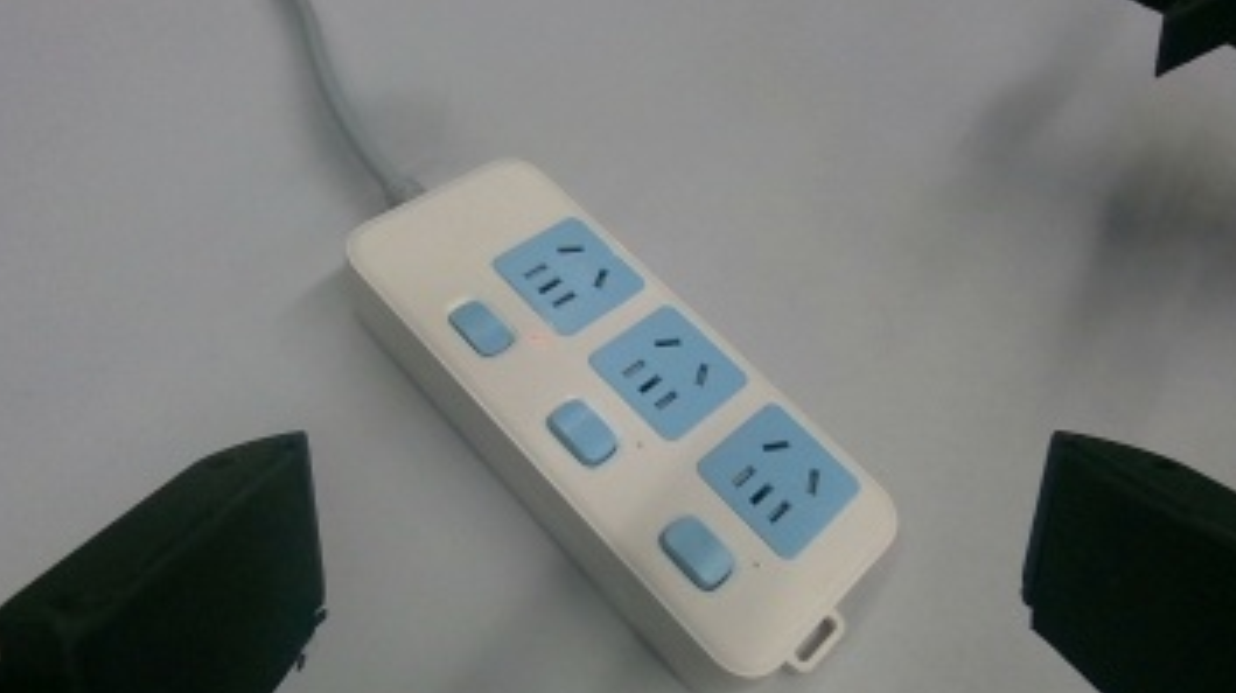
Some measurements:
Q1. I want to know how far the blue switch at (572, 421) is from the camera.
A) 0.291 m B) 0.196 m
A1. B)

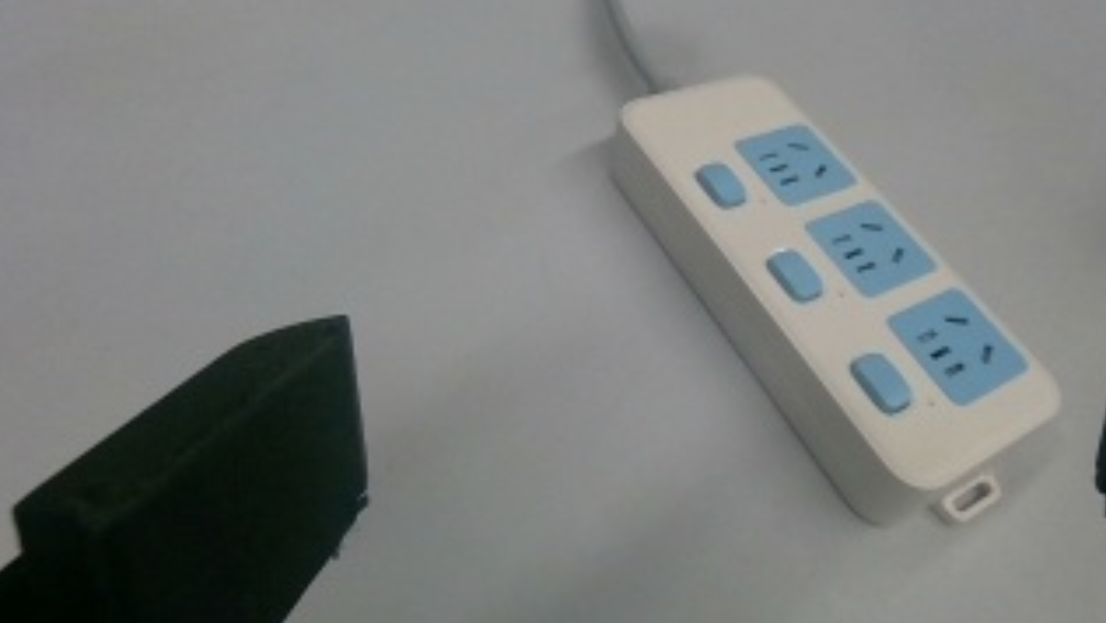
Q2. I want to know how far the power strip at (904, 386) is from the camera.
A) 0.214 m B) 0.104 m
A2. A)

